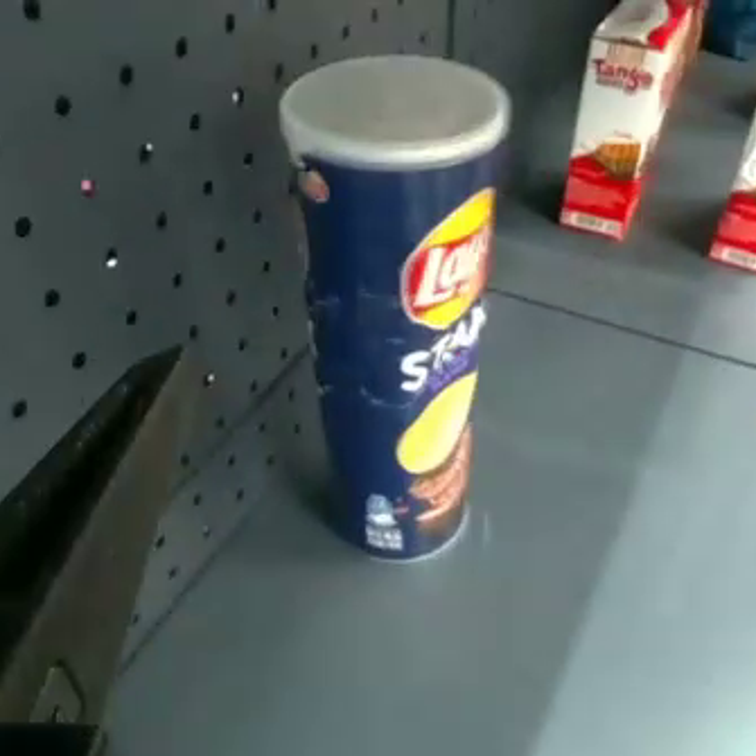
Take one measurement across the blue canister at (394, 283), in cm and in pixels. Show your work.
True span ≈ 20.7 cm
Edges: (394, 57), (394, 558)
Apparent span = 558 - 57 = 501 px
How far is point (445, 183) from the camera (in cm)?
21.8
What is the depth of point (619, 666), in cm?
30.2
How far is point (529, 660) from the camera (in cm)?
30.7
